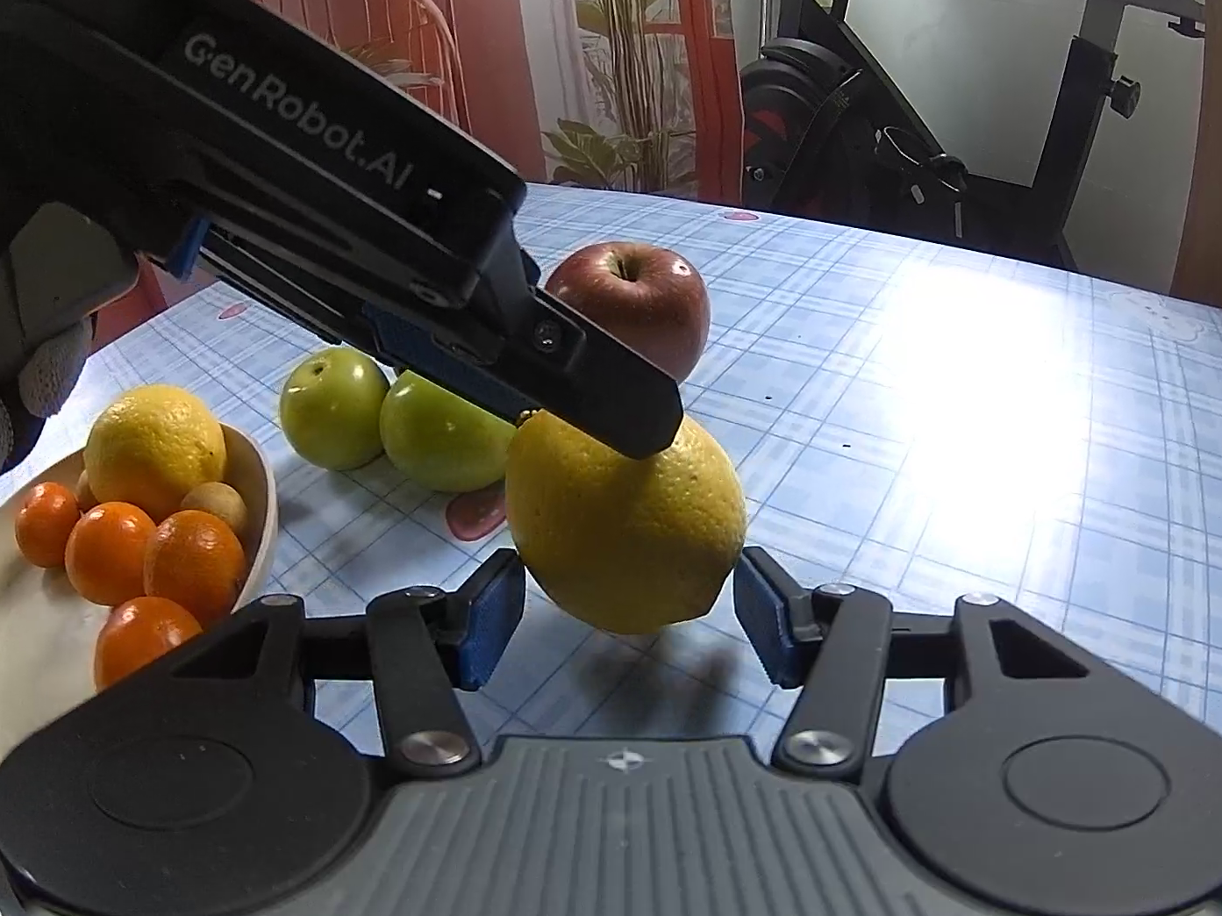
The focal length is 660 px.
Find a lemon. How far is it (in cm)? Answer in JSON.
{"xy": [632, 546], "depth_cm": 12.2}
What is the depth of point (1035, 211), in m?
0.755
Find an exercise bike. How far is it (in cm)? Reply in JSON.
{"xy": [837, 146], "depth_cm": 104.9}
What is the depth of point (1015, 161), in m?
1.018
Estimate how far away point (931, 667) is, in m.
0.086
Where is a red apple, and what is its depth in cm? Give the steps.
Position in the image: (641, 292)
Edges: (579, 250), (706, 337)
Apparent span = √((706 − 579)² + (337 − 250)²) = 154 px
Actual span ≈ 5.9 cm
Depth = focal length × actual span / apparent span = 660 × 5.9 / 154 = 25.3 cm
